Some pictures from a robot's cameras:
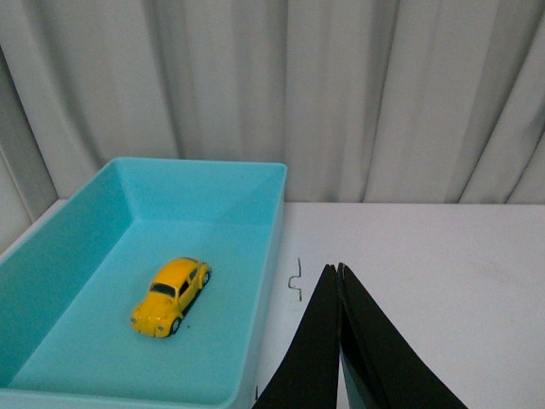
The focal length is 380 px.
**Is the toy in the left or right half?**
left

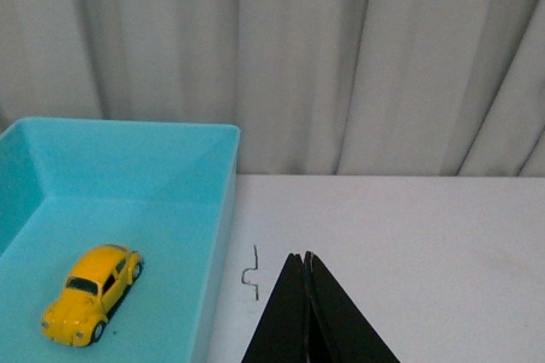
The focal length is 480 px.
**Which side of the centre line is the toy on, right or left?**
left

